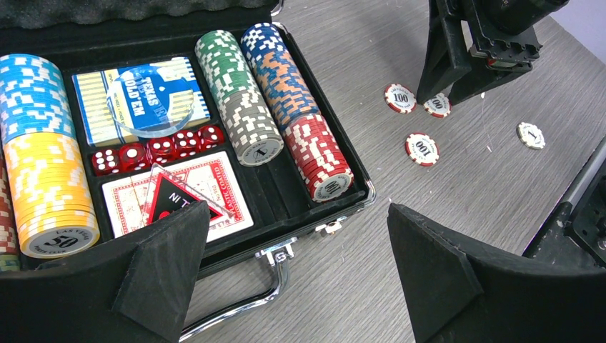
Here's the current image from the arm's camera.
the handle at (279, 254) lateral displacement from the fingertips	0.5 in left
the handle at (279, 254) approach depth from fingertips	0.6 in
